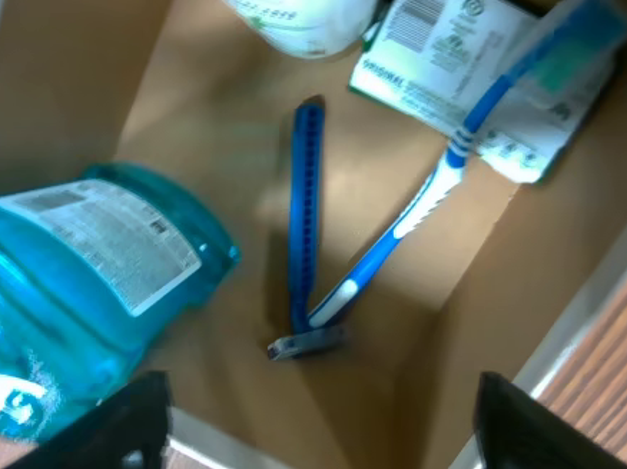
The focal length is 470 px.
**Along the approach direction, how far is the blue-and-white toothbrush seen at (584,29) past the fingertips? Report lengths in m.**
Looks like 0.089 m.

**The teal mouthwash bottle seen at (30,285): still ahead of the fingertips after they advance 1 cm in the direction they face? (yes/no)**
yes

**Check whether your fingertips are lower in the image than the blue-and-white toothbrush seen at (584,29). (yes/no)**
Yes.

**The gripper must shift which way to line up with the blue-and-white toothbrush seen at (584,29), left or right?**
Easy: right.

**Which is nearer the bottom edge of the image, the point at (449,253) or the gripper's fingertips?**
The gripper's fingertips are nearer the bottom of the image than the point at (449,253).

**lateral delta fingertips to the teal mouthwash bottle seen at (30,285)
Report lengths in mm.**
It's 72 mm to the left.

